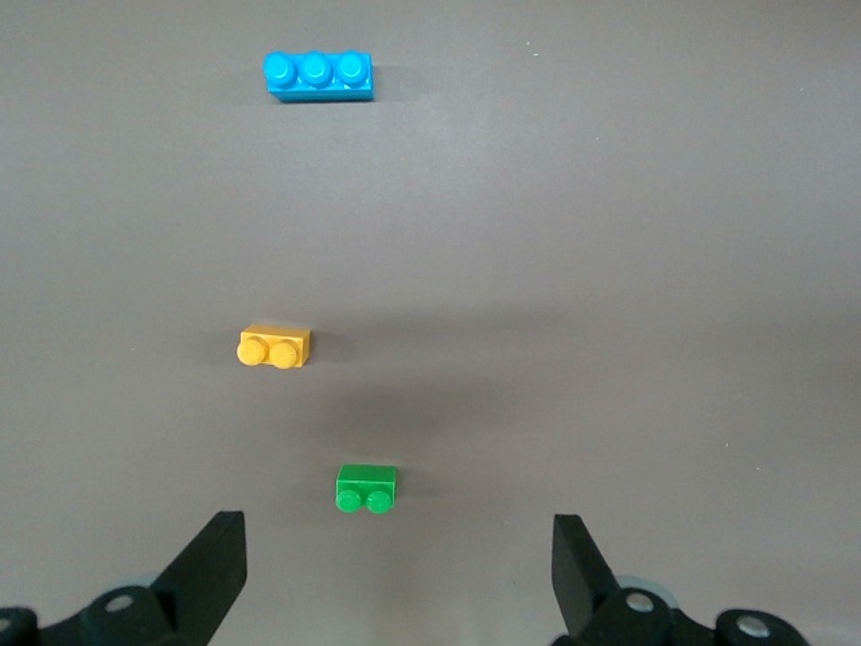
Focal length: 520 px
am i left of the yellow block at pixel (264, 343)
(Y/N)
N

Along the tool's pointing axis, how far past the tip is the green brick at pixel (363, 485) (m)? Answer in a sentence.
Along the gripper's pointing direction, the green brick at pixel (363, 485) lies ahead of the fingertips by 0.386 metres.

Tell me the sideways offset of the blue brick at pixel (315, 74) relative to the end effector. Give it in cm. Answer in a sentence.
The lateral offset of the blue brick at pixel (315, 74) from the gripper fingertips is 9.6 centimetres to the left.

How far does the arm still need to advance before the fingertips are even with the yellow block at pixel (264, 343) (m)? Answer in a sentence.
The yellow block at pixel (264, 343) lies ahead of the gripper tips, along the gripper axis, by 0.357 metres.

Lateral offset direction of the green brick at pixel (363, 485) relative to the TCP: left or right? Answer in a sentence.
Aligning the TCP with the green brick at pixel (363, 485) requires a shift to the left.

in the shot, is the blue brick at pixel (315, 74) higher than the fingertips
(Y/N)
Y.

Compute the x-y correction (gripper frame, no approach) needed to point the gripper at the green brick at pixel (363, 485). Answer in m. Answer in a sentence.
The sideways and vertical offset from the gripper's axis to the green brick at pixel (363, 485) is 0.067 metres to the left and 0.140 metres down.

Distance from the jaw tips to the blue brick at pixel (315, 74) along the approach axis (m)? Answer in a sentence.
The along-axis distance from the fingertips to the blue brick at pixel (315, 74) works out to 0.318 metres.

